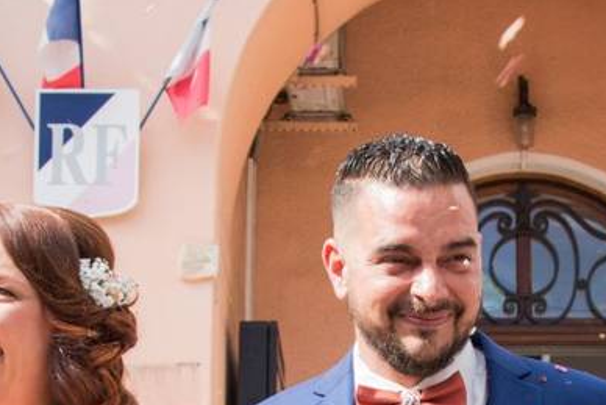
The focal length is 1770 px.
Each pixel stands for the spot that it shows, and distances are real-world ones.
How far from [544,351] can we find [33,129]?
142 inches

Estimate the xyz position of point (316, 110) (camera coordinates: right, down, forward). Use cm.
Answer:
(7, -50, 973)

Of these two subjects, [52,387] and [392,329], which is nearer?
[392,329]

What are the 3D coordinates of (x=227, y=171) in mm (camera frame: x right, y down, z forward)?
(-324, -133, 7590)

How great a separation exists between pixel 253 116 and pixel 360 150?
201 inches

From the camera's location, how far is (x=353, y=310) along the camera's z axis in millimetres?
2915

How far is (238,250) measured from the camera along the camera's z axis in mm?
9193

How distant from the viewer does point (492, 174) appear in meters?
9.75

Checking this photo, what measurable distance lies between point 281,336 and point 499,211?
138cm

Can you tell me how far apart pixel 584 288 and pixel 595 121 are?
0.92 meters

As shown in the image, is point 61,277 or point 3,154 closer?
point 61,277

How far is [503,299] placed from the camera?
31.6 feet

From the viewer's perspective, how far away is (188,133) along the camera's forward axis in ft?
24.0

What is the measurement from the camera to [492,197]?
9792mm

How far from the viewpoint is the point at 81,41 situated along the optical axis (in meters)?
7.42

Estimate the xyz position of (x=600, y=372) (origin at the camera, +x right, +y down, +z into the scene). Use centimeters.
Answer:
(191, 109, 1132)

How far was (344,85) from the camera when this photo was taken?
30.5 ft

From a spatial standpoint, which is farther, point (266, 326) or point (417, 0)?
point (417, 0)

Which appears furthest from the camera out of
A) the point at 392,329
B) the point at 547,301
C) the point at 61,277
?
the point at 547,301

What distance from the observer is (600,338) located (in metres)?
9.48

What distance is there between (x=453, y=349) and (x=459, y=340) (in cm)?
2

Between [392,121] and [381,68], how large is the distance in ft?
1.03

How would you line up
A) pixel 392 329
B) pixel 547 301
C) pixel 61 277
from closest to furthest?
pixel 392 329 < pixel 61 277 < pixel 547 301
